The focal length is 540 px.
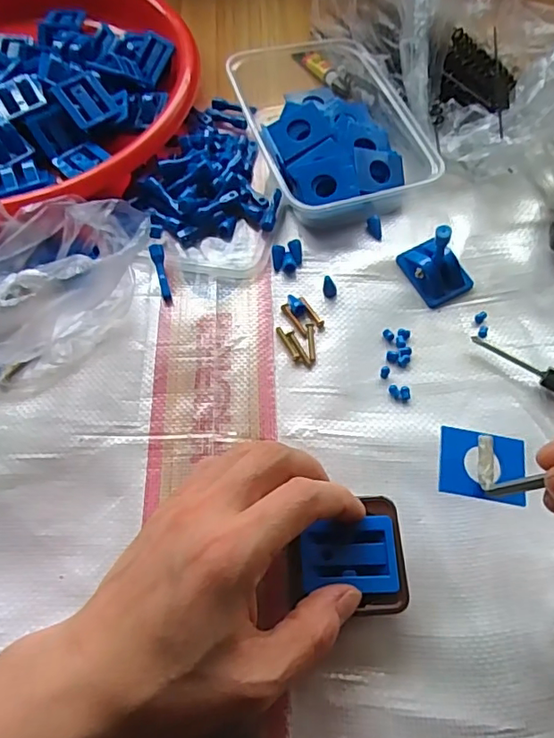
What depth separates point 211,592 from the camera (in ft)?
0.663

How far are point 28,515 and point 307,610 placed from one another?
0.166 meters

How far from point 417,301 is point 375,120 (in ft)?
0.536

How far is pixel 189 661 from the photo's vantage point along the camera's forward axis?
0.653 feet

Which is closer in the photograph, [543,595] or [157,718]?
[157,718]

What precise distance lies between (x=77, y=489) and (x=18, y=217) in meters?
0.179

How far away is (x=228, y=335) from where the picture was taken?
34.8 centimetres

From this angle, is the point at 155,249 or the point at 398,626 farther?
the point at 155,249

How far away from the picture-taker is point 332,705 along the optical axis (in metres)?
0.247

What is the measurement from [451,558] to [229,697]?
0.134m

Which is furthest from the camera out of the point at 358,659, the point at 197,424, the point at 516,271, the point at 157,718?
the point at 516,271

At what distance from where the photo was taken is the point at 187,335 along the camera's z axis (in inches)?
13.74

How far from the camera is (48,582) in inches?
10.91

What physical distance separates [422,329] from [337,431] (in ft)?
0.299

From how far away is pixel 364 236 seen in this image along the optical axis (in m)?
0.388

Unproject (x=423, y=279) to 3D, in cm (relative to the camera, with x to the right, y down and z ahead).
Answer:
(9.6, -5.9, 35.6)

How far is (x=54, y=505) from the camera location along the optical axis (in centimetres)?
30.0

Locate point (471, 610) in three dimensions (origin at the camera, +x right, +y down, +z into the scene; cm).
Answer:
(9.5, 11.8, 26.5)

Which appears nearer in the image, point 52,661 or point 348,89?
point 52,661

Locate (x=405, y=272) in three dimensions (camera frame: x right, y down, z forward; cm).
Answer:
(8.6, -6.5, 36.5)

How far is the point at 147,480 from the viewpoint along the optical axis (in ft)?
0.996

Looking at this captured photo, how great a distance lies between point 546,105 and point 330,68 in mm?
186

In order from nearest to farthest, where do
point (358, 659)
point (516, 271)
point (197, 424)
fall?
point (358, 659) → point (197, 424) → point (516, 271)
